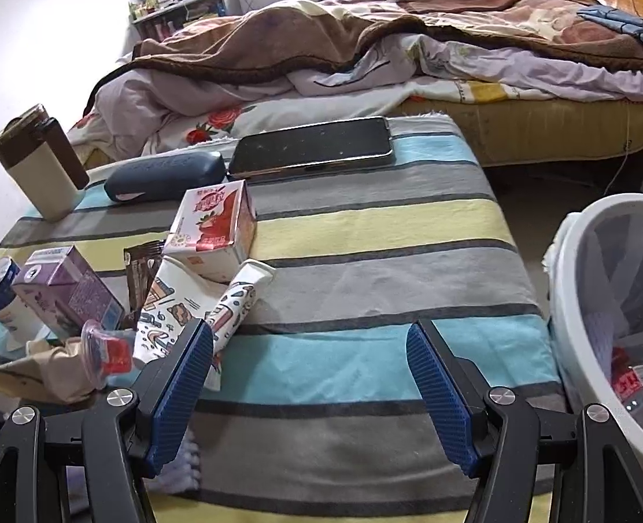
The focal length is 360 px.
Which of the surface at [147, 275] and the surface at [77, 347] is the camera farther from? surface at [147, 275]
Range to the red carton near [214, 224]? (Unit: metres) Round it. 0.23
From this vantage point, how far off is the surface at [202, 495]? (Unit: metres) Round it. 0.14
